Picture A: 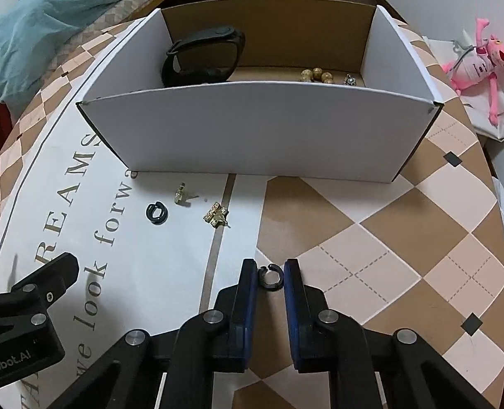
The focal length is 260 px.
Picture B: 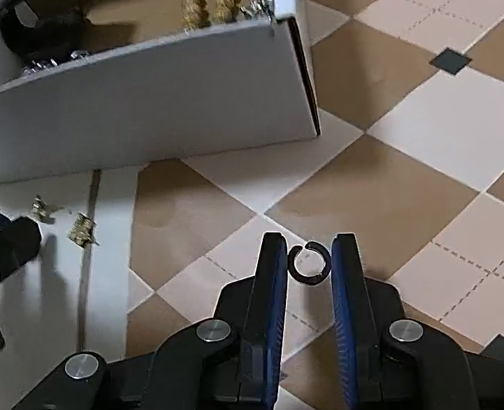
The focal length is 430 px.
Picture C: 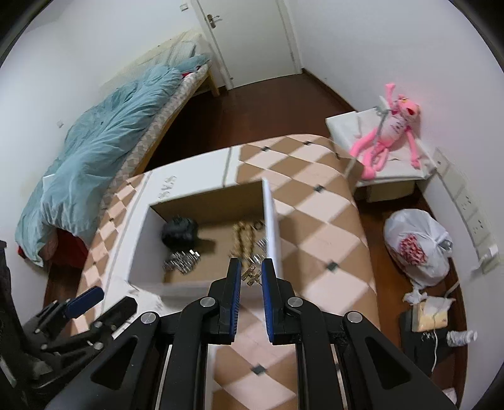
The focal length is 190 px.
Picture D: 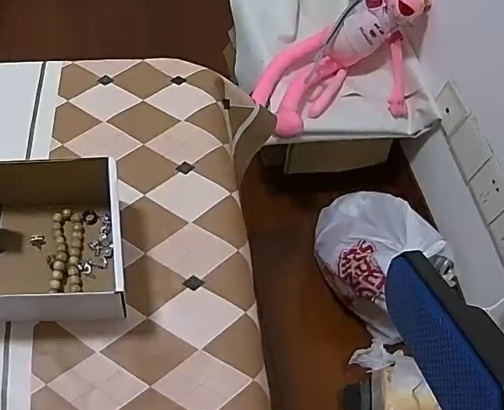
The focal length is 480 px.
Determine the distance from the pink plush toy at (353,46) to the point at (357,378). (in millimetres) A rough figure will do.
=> 630mm
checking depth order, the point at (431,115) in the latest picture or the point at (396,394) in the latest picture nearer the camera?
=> the point at (396,394) in the latest picture
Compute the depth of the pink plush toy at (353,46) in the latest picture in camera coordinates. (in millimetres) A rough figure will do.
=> 899mm
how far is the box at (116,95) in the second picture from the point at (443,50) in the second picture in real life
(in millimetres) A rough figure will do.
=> 135mm
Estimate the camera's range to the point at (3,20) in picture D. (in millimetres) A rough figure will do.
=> 1142mm
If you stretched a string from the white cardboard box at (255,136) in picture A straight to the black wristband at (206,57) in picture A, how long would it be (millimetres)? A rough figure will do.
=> 132mm
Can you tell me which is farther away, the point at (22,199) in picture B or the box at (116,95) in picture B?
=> the point at (22,199) in picture B
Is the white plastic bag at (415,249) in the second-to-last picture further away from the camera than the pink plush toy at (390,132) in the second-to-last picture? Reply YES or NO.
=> NO
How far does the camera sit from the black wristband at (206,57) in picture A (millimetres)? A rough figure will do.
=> 200mm
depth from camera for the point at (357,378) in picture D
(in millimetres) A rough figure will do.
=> 839mm
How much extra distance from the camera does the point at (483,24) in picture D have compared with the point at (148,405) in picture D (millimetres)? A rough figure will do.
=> 339mm
